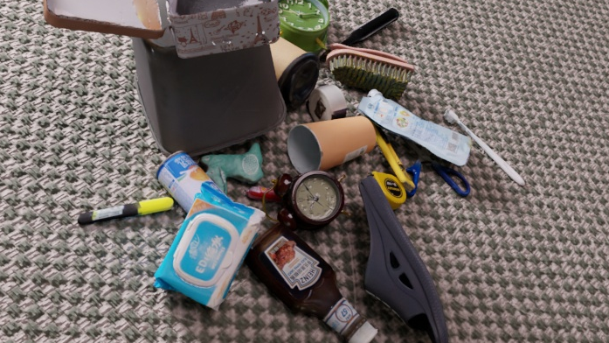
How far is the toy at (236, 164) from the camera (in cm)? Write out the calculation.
Edge pixels: (206, 172), (262, 158)
True size parallel to the image plane ≈ 8.2 cm
Size in pixels = √((262 - 206)² + (172 - 158)²) = 58 px
Focal length ≈ 800 px
Depth = focal length × true size / size in pixels = 800 × 8.2 / 58 = 113.1 cm
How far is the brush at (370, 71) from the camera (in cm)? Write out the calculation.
Edge pixels: (326, 58), (409, 81)
True size parallel to the image plane ≈ 14.4 cm
Size in pixels = √((409 - 326)² + (81 - 58)²) = 86 px
Depth = focal length × true size / size in pixels = 800 × 14.4 / 86 = 134.0 cm
